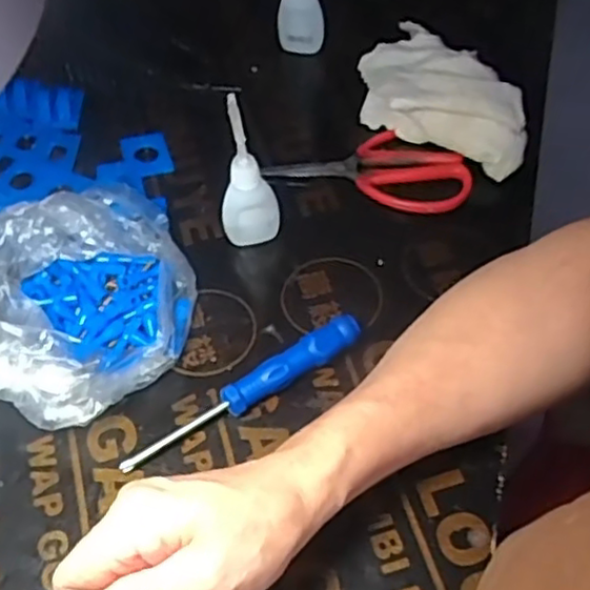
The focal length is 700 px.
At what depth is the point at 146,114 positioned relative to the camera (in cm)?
55.1

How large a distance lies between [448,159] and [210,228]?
17.2 centimetres

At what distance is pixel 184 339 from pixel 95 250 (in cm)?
8.3

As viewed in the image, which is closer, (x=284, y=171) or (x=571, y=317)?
(x=571, y=317)

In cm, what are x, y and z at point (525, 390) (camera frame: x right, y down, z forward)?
(11.8, 4.9, 35.4)

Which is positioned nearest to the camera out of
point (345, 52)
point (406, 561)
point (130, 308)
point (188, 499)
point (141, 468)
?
point (188, 499)

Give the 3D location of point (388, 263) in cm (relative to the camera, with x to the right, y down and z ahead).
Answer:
(6.1, -2.0, 46.2)

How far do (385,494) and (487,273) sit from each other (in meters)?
0.13

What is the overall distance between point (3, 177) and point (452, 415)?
35.8 centimetres

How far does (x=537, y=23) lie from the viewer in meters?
0.63

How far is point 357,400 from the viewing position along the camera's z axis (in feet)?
1.09

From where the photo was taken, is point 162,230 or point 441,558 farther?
point 162,230

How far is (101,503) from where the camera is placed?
368 mm

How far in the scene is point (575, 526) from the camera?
0.28m

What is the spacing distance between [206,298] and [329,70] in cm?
24.5

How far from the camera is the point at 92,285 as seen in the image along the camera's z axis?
0.44 m

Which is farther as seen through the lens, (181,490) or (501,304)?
(501,304)

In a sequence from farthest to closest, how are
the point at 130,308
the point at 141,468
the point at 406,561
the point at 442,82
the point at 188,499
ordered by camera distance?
the point at 442,82 → the point at 130,308 → the point at 141,468 → the point at 406,561 → the point at 188,499

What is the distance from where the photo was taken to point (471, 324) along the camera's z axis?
35.7cm

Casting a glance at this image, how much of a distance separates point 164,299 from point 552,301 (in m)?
0.22

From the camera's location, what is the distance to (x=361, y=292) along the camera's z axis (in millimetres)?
447

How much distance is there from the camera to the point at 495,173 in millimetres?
491

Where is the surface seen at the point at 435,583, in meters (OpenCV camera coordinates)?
(0.070, 0.144, 0.337)
